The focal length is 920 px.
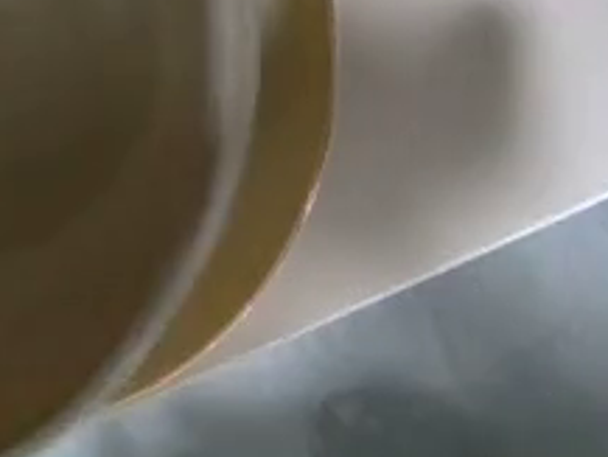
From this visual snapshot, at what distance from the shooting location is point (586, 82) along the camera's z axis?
0.33 meters

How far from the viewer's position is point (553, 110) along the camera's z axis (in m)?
0.33

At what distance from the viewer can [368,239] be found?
360 millimetres

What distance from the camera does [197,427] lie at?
649 millimetres

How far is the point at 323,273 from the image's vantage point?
0.37 meters

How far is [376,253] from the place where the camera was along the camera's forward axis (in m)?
0.36

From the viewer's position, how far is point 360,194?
1.174 ft
